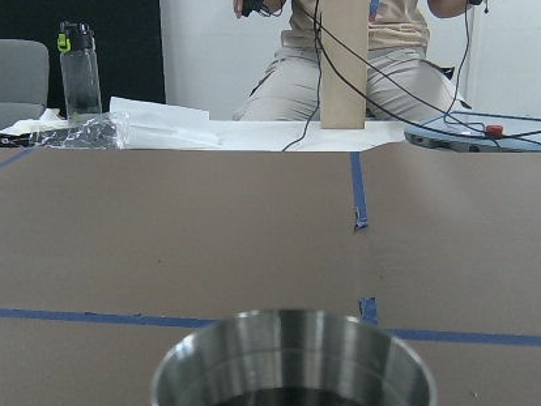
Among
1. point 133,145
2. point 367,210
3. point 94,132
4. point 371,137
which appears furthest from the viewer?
point 371,137

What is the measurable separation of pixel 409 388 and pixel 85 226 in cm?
42.7

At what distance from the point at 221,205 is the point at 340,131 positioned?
0.782 meters

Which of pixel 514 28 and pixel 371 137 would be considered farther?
pixel 514 28

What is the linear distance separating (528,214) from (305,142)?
717 millimetres

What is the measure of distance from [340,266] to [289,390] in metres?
0.298

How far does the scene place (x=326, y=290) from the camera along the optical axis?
386mm

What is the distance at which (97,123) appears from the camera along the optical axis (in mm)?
1017

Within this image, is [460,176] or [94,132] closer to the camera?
[460,176]

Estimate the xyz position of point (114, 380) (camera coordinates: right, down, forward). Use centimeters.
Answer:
(-7.7, 8.8, 29.7)

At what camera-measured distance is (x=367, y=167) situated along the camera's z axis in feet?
2.129

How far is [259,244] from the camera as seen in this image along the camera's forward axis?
1.495ft

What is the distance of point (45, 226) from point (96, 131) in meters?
0.547

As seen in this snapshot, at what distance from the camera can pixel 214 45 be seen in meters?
2.535

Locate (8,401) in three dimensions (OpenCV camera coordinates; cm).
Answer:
(-12.4, 9.4, 28.1)

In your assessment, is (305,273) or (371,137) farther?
(371,137)

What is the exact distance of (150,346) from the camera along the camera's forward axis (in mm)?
325

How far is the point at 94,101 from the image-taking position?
1194 mm

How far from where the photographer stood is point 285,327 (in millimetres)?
126

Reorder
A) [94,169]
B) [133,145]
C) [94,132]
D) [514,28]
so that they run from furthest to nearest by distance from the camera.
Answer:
[514,28] → [133,145] → [94,132] → [94,169]

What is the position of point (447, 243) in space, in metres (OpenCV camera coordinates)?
(0.130, 0.030, 0.454)

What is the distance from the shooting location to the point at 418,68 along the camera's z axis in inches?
62.16

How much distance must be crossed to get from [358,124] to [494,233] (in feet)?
2.777
